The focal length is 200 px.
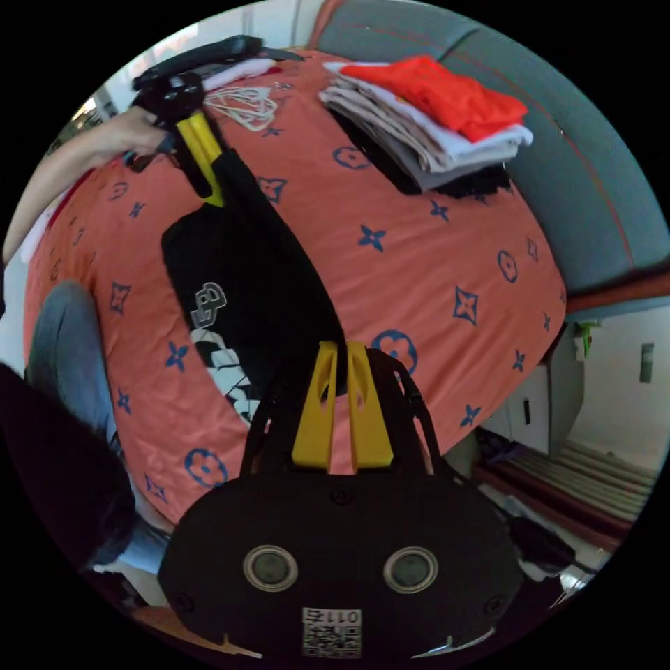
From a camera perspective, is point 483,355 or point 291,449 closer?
point 291,449

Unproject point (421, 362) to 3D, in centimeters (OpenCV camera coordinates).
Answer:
(14.8, 3.4, 32.5)

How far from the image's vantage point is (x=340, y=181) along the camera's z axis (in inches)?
12.78

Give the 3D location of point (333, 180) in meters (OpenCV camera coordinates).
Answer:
(-0.008, -0.334, 0.323)

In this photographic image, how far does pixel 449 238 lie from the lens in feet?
1.147

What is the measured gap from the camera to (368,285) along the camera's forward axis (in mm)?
320

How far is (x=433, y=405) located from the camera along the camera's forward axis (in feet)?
1.060

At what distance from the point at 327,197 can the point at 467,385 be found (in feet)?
1.509

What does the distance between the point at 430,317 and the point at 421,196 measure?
0.940 feet

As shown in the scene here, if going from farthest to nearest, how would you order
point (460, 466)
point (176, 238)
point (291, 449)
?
point (460, 466) → point (176, 238) → point (291, 449)

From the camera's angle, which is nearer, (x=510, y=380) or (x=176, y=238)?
(x=176, y=238)

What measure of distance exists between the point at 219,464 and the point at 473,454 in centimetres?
165.1

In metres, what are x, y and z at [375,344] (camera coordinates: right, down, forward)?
(0.063, 0.002, 0.317)

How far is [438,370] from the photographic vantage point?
1.077ft

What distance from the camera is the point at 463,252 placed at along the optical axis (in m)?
0.352

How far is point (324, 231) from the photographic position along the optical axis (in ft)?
1.032

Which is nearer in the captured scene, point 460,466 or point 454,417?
point 454,417

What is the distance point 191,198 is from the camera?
27.7 centimetres

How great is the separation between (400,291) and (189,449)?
484 mm

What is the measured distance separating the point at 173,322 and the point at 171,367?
0.078 metres

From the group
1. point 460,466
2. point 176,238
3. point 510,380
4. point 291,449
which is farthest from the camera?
point 460,466

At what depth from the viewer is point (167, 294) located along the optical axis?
268mm

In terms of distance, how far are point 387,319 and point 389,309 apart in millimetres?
19
